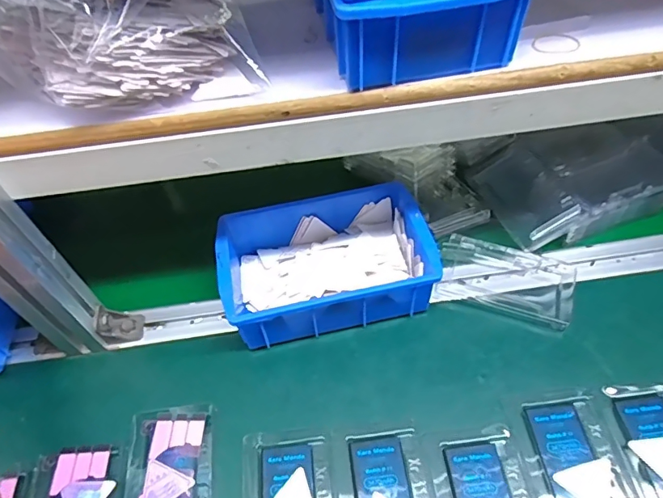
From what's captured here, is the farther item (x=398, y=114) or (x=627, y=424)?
(x=627, y=424)

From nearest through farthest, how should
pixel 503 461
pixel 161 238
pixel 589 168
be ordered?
pixel 503 461
pixel 589 168
pixel 161 238

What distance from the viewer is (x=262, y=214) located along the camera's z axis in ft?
1.686

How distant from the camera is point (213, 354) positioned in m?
0.473

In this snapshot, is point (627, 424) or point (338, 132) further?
point (627, 424)

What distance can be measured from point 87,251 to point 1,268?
0.303 meters

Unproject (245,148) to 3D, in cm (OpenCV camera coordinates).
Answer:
(-6.5, -7.6, 36.9)

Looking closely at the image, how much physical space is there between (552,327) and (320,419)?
236mm

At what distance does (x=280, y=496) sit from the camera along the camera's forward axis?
0.391 meters

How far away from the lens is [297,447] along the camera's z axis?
41.4cm

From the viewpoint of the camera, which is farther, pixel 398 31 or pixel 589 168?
pixel 589 168

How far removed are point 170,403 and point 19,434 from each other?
134mm

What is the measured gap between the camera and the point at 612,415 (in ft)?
1.350

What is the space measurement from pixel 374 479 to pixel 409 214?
0.810 ft

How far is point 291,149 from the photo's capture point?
1.235 feet

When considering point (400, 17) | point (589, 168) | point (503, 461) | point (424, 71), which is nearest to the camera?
point (400, 17)

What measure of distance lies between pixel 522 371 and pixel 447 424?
0.286 ft

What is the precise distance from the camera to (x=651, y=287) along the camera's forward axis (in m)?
0.491

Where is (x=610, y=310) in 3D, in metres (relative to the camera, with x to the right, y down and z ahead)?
(0.270, 0.060, 0.472)

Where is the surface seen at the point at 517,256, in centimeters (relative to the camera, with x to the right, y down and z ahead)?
(19.5, 0.8, 51.0)

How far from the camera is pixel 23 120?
0.343 m

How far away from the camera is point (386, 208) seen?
20.79 inches

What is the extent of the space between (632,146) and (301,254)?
0.396 meters
